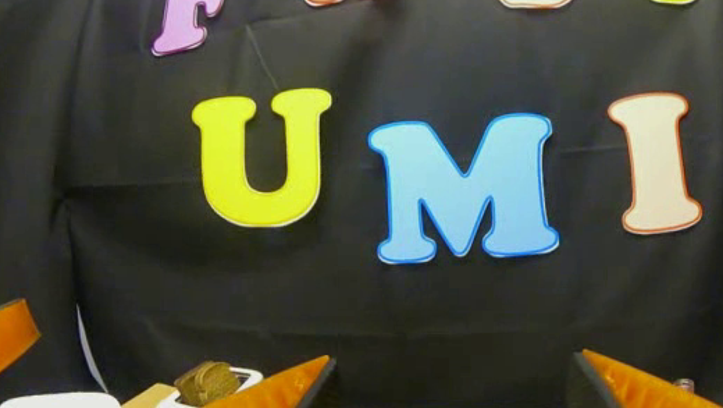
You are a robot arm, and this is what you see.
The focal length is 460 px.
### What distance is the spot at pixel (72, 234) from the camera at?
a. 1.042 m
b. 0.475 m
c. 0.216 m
a. 1.042 m

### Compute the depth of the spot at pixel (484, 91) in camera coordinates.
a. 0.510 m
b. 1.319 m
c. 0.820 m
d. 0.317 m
c. 0.820 m

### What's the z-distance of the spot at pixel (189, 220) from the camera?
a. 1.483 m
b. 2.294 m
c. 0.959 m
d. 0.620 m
c. 0.959 m

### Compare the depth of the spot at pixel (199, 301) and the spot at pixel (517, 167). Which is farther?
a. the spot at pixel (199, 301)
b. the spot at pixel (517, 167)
a. the spot at pixel (199, 301)

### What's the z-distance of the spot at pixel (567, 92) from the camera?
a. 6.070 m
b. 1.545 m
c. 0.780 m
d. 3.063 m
c. 0.780 m

